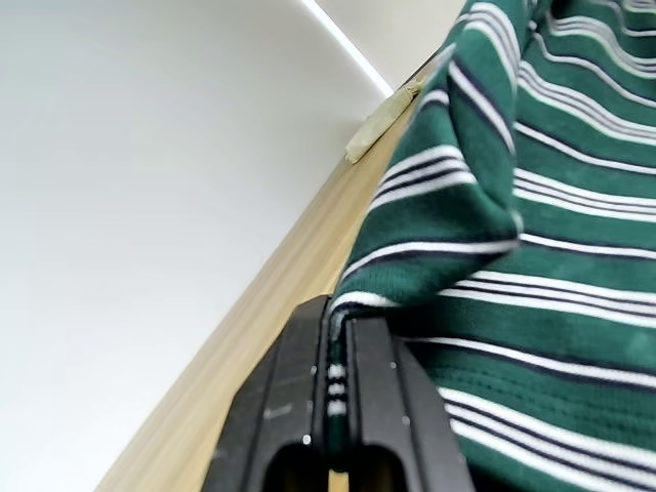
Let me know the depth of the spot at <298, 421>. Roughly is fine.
6 cm
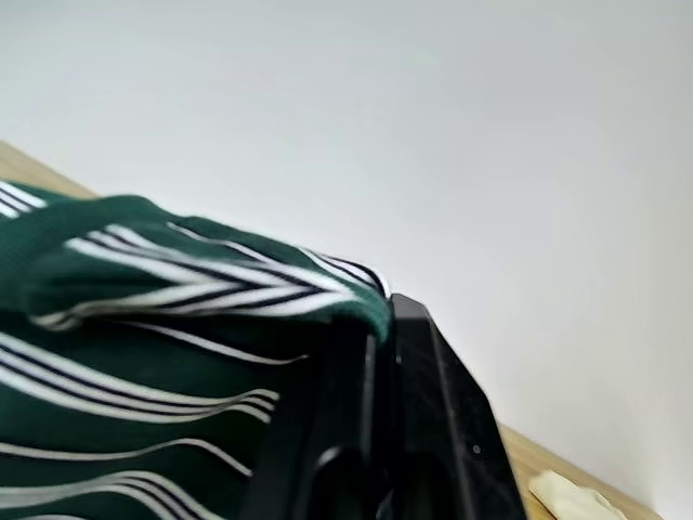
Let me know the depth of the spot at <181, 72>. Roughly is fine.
54 cm
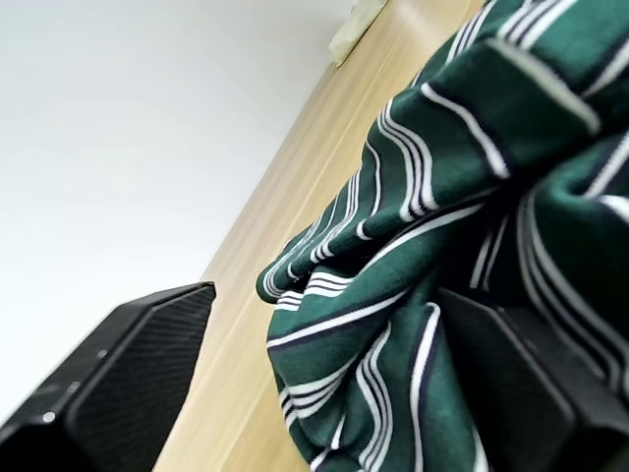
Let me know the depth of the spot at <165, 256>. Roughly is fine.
55 cm
